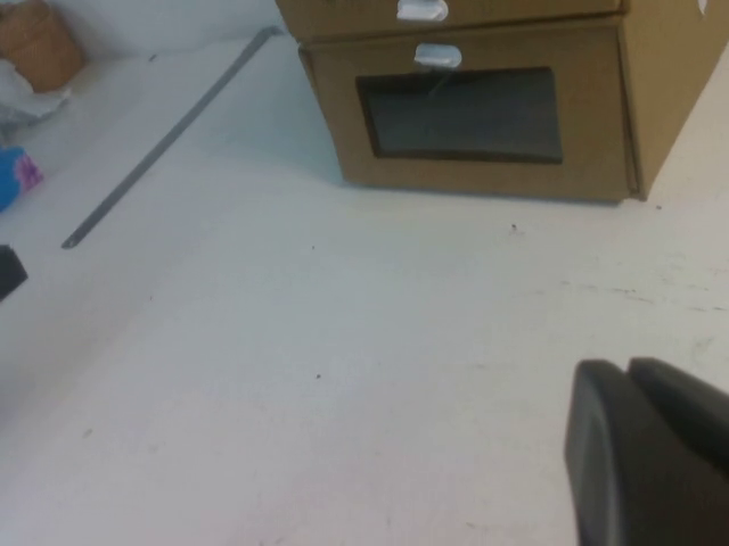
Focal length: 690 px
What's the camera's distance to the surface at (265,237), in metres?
It's 0.681 metres away.
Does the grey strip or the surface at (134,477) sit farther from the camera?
The grey strip is the more distant one.
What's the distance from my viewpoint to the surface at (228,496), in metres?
Depth: 0.446 metres.
